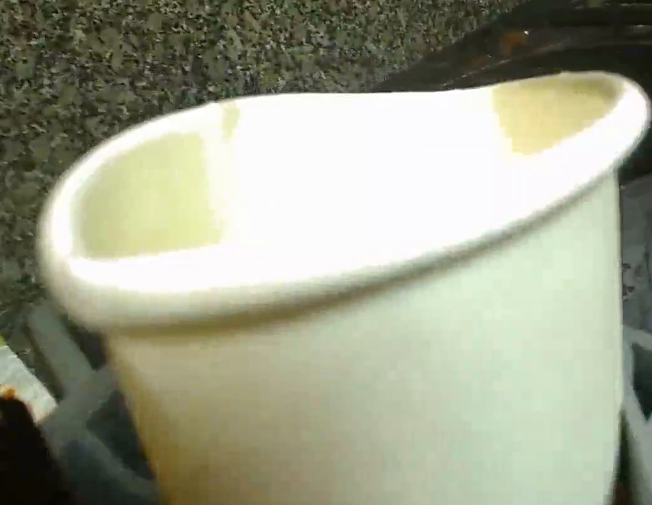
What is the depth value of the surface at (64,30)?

502 mm or so.

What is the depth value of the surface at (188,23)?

566 mm or so.

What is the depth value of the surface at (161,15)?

547 mm or so.

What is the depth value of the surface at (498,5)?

834 mm or so.

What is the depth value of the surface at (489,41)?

689 mm or so.

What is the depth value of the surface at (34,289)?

539 mm or so.

